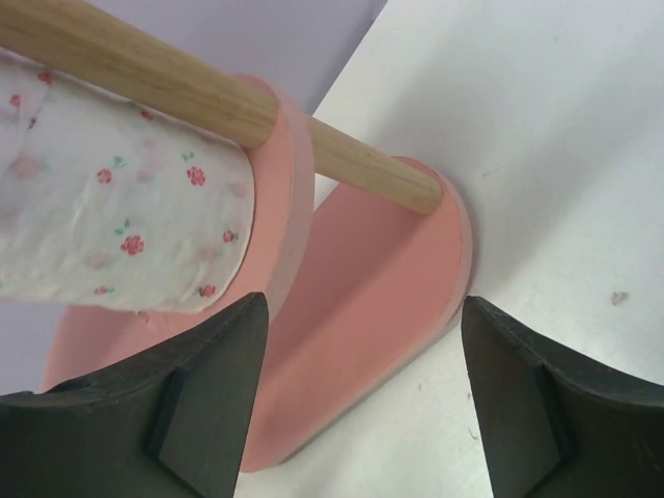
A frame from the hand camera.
Compare the depth of the point at [257, 336] and the point at [599, 309]; which is closer to the camera? -> point at [257, 336]
Say how far the point at [180, 448] is from the point at [257, 336]. Report lengths in m. Number only. -> 0.056
I'd like to know which is nearer the camera: the point at [557, 78] or the point at [227, 321]. -> point at [227, 321]
Report the depth difference of the point at [413, 455] with respect to the point at [180, 448]. Report lengths in m. Number only. -> 0.282
From where this photo was taken, how far away is the point at [392, 457]? Report lengths in m. Number only. -> 0.380
